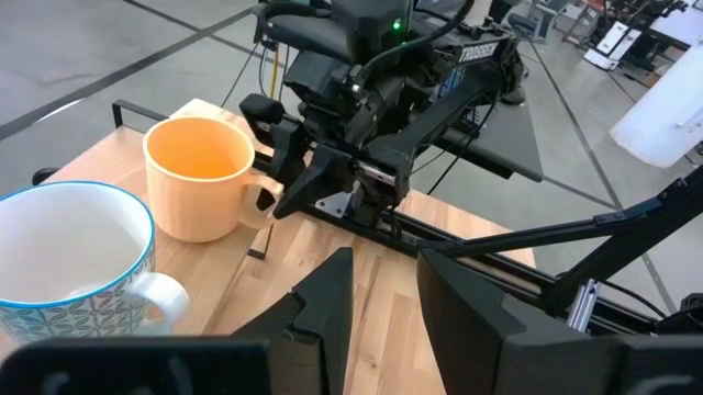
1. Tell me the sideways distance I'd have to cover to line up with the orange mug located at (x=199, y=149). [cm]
Left by 15.6cm.
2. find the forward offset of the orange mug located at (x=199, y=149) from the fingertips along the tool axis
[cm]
Approximately 22.9cm.
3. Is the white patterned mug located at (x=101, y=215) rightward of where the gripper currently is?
No.
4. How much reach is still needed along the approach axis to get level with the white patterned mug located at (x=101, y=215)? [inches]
Approximately 4.3in.
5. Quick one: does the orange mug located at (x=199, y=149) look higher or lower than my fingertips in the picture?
Higher.
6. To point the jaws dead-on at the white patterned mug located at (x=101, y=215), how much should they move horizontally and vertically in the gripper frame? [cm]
Left by 17.0cm, then down by 2.9cm.
